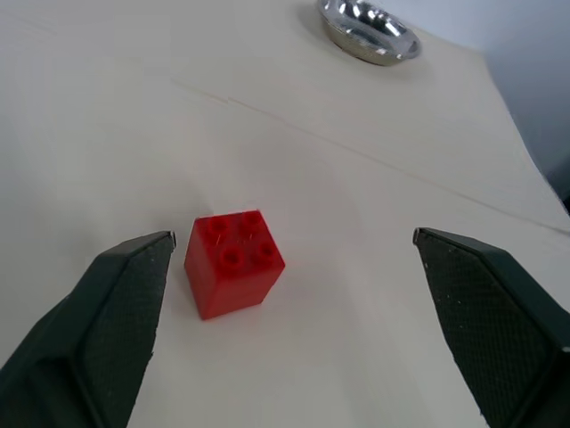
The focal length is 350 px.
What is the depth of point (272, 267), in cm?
15.1
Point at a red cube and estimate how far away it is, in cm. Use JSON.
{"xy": [234, 263], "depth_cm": 14.7}
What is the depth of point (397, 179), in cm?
29.2
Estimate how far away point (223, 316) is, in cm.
16.6
